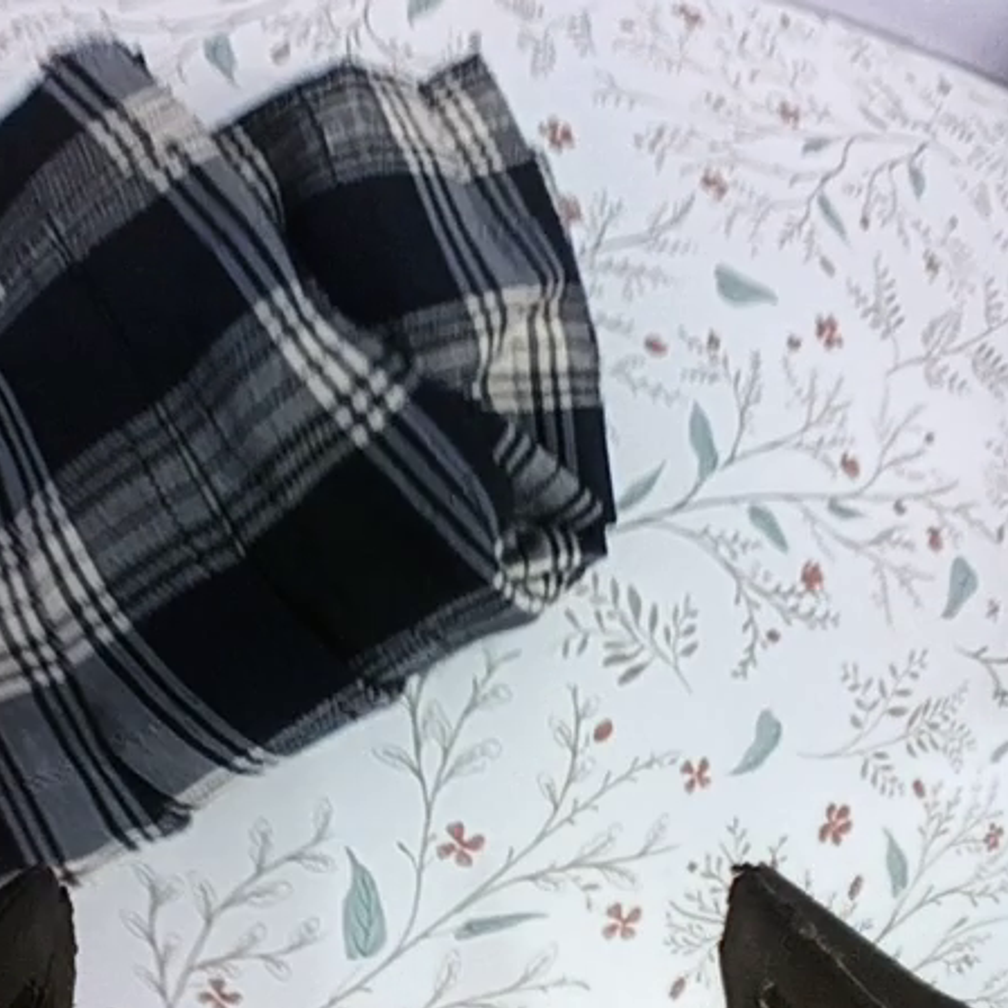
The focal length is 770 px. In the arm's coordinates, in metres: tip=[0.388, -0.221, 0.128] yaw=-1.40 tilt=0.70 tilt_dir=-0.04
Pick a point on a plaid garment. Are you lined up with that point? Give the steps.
Plaid garment: pixel (203, 410)
Where the gripper would land if lowered straight down: (322, 804)
Gap right in the image: about -0.034 m
Gap up in the image: about 0.093 m
Image right, in the arm's axes = (cos(yaw), sin(yaw)) = (cos(-1.40), sin(-1.40)) = (0.170, -0.985)
Image up, in the arm's axes = (-sin(yaw), cos(yaw)) = (0.985, 0.170)
Move = gap right * image right + gap up * image up = -0.034 * (0.170, -0.985) + 0.093 * (0.985, 0.170) = (0.086, 0.049) m
Target = tip + move = (0.388, -0.221) + (0.086, 0.049) = (0.474, -0.172) m
Length of the move = sqrt(0.086^2 + 0.049^2) = 0.099 m
Lined up (within 0.02 m)? 0.099 >= 0.02, so no
